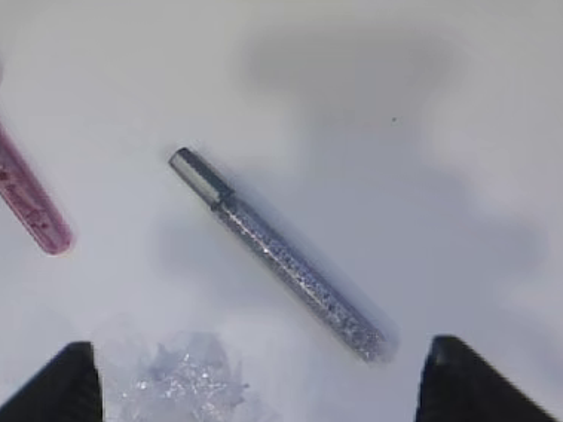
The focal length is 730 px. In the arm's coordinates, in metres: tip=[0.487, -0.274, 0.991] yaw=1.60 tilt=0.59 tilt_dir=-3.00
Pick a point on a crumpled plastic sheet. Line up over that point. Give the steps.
Crumpled plastic sheet: pixel (189, 410)
Spot straight below the gripper: (281, 338)
Gap right in the image ≈ -0.041 m
Gap up in the image ≈ -0.031 m
Image right, in the arm's axes = (cos(yaw), sin(yaw)) = (cos(1.60), sin(1.60)) = (-0.029, 1.000)
Image up, in the arm's axes = (-sin(yaw), cos(yaw)) = (-1.000, -0.029)
Move = gap right × image right + gap up × image up = -0.041 × (-0.029, 1.000) + (-0.031) × (-1.000, -0.029) = (0.032, -0.040) m
Target = tip + move = (0.487, -0.274) + (0.032, -0.040) = (0.519, -0.314) m
Length of the move = √(0.032² + (-0.040)²) = 0.051 m
Lined up before moving (within 0.02 m)? 0.051 ≥ 0.02, so no
